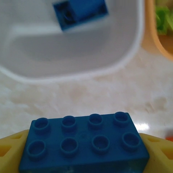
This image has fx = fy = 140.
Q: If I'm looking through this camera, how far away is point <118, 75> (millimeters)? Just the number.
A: 226
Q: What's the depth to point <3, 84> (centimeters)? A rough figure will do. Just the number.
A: 21
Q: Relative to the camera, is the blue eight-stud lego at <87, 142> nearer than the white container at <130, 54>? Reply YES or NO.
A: YES
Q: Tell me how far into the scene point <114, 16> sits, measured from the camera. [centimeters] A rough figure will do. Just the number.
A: 20
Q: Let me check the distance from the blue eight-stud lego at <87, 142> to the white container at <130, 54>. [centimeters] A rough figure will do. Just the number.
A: 11
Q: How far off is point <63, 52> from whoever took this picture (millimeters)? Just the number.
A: 205
